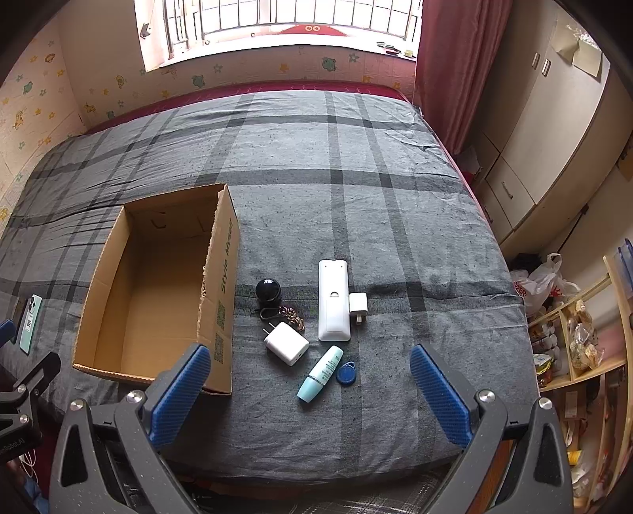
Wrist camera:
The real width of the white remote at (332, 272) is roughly two inches.
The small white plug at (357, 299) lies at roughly fourteen inches from the camera.
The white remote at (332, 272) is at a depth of fifteen inches.
